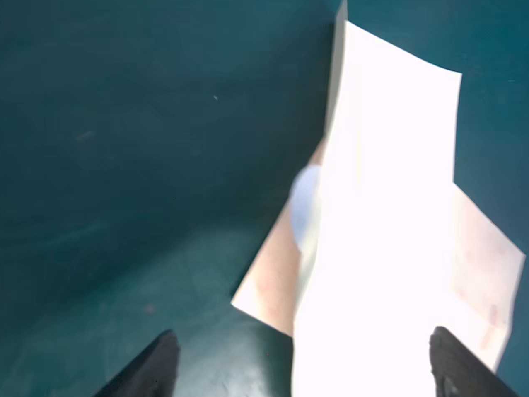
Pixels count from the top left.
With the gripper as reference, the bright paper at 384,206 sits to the right.
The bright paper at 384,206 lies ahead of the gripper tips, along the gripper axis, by 8.8 centimeters.
